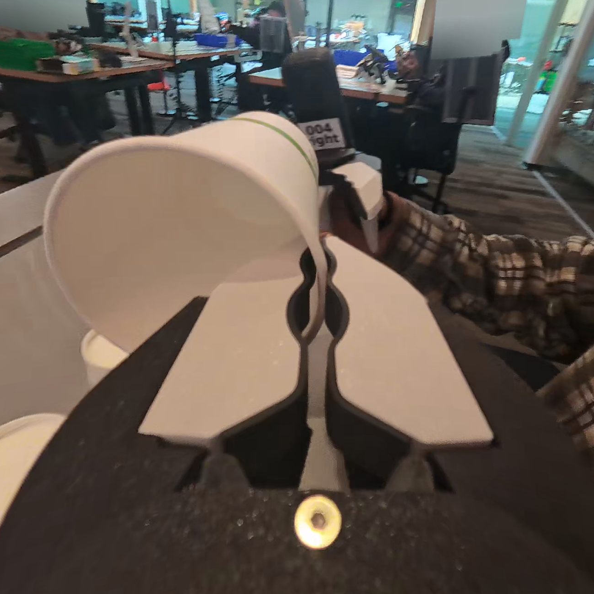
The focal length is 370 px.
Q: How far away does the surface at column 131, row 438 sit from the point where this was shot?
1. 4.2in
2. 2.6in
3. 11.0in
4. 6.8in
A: 2.
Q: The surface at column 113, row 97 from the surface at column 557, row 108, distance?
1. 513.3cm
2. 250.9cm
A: 1.
